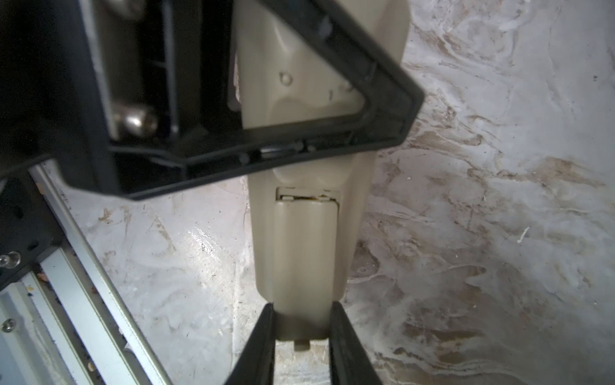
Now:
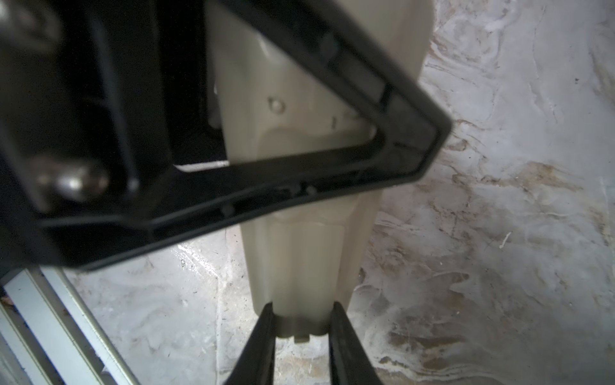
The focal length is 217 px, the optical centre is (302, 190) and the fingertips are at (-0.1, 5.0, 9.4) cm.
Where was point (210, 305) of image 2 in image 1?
[228, 289]
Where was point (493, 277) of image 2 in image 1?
[511, 271]
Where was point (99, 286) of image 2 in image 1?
[125, 266]
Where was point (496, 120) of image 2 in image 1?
[511, 116]
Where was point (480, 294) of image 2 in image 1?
[498, 288]
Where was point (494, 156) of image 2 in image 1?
[510, 151]
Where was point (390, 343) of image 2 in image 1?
[405, 334]
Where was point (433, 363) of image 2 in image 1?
[449, 356]
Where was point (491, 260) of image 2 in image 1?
[509, 255]
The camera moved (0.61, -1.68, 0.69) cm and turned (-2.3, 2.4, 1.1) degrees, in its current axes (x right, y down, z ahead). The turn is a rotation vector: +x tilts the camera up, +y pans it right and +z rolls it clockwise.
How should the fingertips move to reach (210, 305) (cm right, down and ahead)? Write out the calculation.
Same point in image 1: (228, 289)
Lens distortion: small
Corrected for the turn = (228, 289) rotated by (2.3, -2.4, -1.1) degrees = (221, 282)
Disparity in y = 282 - 305 = -23 px
Pixels from centre = 282 - 190 = 92 px
Depth = (focal length · move down - pixels from centre · move ahead) / disparity = (217 · (-1.68) - 92 · 0.69) / (-23) = (-364.56 - 63.48) / (-23) = -428.04 / (-23) = 18.6 cm
Right of the camera ≈ -7.9 cm
Down from the camera ≈ 9.3 cm
Offset = (right, down, depth) - fingertips = (-7.9, 9.3, 18.6) - (-0.1, 5.0, 9.4) = (-7.8, 4.3, 9.2) cm
If I closed now, would that point be between the fingertips? no
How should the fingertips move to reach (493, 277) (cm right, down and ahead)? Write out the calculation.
Same point in image 1: (511, 271)
Lens distortion: small
Corrected for the turn = (511, 271) rotated by (2.3, -2.4, -1.1) degrees = (493, 255)
Disparity in y = 255 - 277 = -22 px
Pixels from centre = 255 - 190 = 65 px
Depth = (focal length · move down - pixels from centre · move ahead) / disparity = (217 · (-1.68) - 65 · 0.69) / (-22) = (-364.56 - 44.85) / (-22) = -409.41 / (-22) = 18.6 cm
Right of the camera ≈ 16.5 cm
Down from the camera ≈ 7.0 cm
Offset = (right, down, depth) - fingertips = (16.5, 7.0, 18.6) - (-0.1, 5.0, 9.4) = (16.6, 2.0, 9.2) cm
If I closed now, would that point be between the fingertips? no
